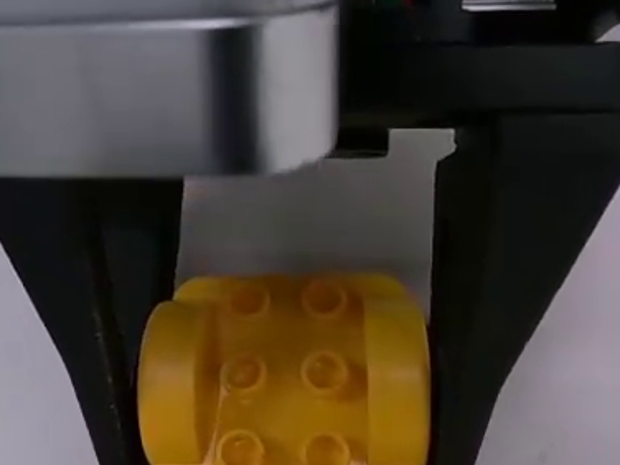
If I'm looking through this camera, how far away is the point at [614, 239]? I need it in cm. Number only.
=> 16
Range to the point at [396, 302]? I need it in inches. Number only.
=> 5
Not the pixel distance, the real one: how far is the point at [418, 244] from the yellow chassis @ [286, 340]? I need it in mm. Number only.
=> 57
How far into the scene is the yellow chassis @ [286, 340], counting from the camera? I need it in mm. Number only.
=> 120
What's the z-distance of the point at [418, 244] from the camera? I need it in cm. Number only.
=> 17
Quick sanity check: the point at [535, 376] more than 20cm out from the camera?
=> No.
